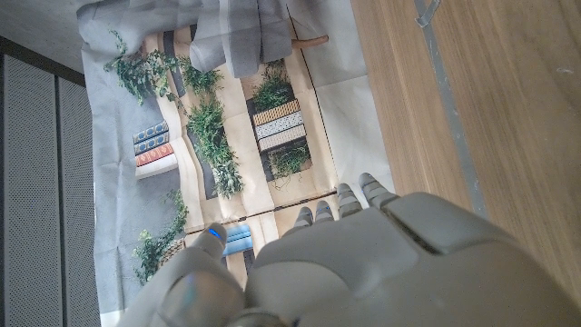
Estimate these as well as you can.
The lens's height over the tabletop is 14.1 centimeters.
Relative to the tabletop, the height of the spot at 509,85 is 0.0 centimeters.
